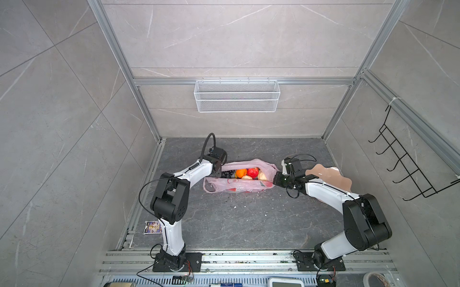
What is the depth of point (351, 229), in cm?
46.7
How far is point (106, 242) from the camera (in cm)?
76.8
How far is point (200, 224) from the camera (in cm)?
85.5
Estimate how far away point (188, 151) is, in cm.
116.1
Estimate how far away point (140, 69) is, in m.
0.907
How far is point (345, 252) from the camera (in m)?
0.549
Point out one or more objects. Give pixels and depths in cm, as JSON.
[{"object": "pink scalloped plate", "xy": [332, 175], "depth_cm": 99.4}, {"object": "aluminium base rail", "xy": [215, 263], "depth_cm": 76.0}, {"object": "black wire hook rack", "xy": [396, 146], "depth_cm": 73.9}, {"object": "white wire mesh basket", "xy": [206, 101], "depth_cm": 100.7}]
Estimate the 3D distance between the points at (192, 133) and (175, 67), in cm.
46.6
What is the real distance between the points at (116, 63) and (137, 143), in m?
0.416
